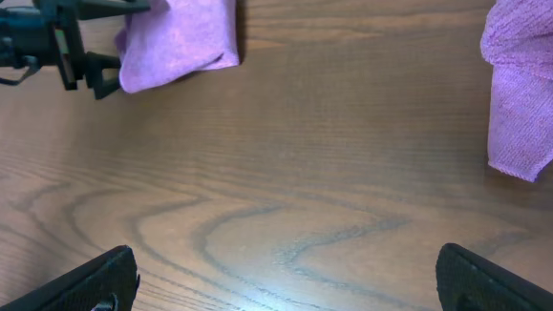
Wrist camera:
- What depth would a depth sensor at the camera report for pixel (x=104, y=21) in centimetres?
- 49.0 cm
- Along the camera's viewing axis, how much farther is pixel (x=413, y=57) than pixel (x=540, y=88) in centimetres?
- 6.8 cm
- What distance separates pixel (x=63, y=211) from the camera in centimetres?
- 40.0 cm
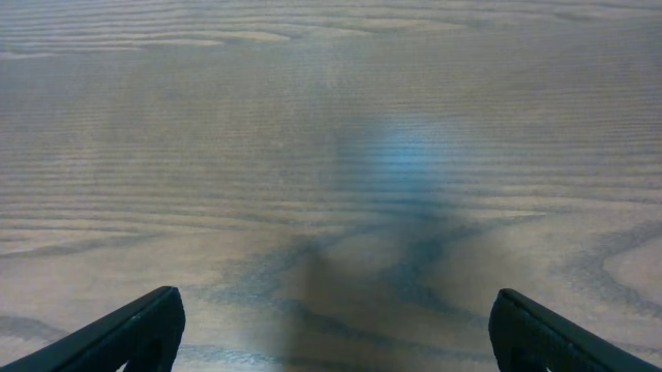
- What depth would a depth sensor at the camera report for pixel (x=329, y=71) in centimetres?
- 27.8 cm
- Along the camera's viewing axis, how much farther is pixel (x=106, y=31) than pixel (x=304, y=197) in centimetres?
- 9.0 cm
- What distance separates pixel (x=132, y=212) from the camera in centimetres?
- 22.9 cm
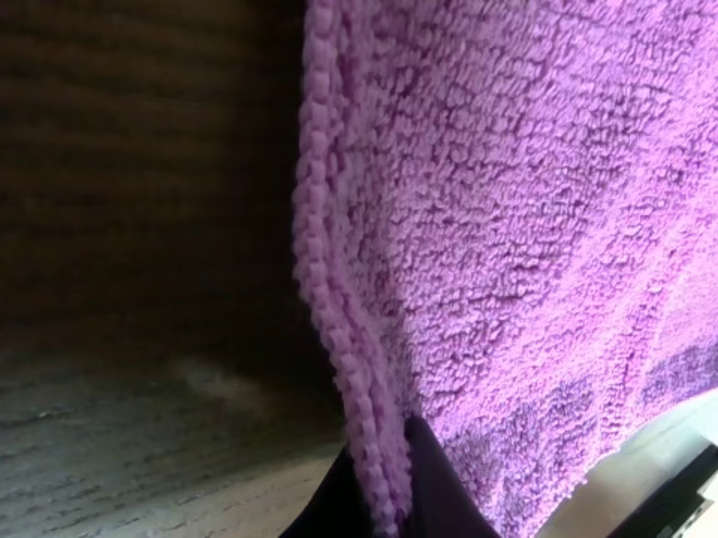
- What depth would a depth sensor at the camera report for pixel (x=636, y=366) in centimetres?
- 16.6 cm
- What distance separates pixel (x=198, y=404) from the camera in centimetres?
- 7.1 cm
